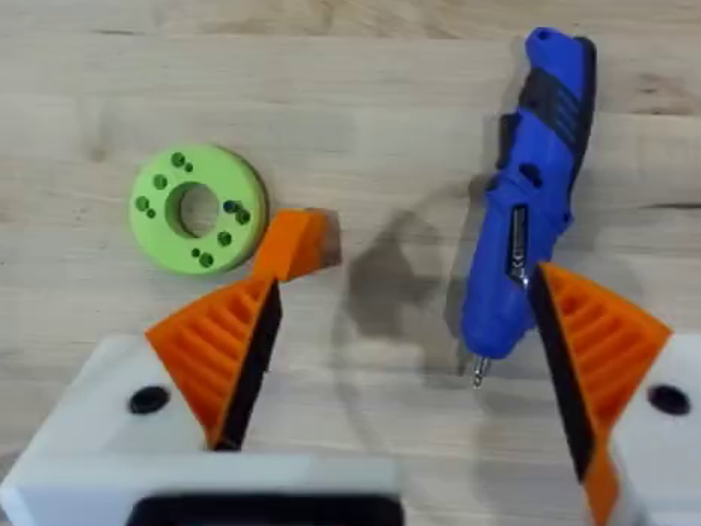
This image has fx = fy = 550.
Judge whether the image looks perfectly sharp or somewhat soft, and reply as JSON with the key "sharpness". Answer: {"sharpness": "somewhat soft"}
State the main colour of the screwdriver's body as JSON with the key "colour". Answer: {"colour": "blue"}
Depth to the spot at (x=308, y=128), please. Give it in cm. Answer: 37.9
Camera-to-screwdriver at pixel (x=522, y=204) range, in cm? Answer: 31.9
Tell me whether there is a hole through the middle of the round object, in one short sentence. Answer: Yes, the round object has a hole through its middle.
Camera-to-wedge at pixel (x=299, y=240) range, in cm? Answer: 31.4
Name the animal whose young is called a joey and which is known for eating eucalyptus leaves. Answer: The koala
